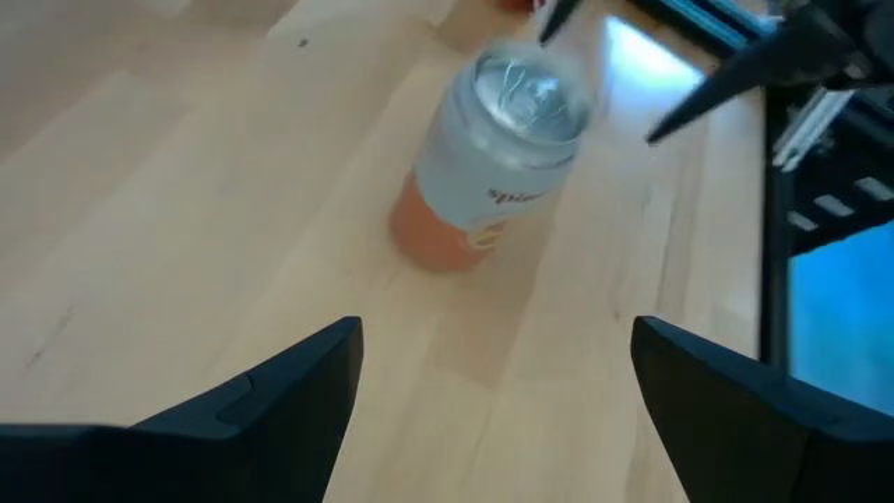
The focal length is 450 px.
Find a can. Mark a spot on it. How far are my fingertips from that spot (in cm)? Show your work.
Where the fingertips would meet: at (493, 335), depth ≈ 11.0 cm
Can: at (510, 120), depth ≈ 18.3 cm
Ahead = object depth − fingertip depth = 18.3 − 11.0 = 7.3 cm
Right of the fingertips ≈ 1.4 cm
Down from the fingertips ≈ -7.4 cm
Total distance = √(ahead² + right² + down²) = √(7.3² + 1.4² + (-7.4)²) = 10.5 cm
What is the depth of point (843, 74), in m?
0.207
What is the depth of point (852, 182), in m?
0.530
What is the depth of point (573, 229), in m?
0.323
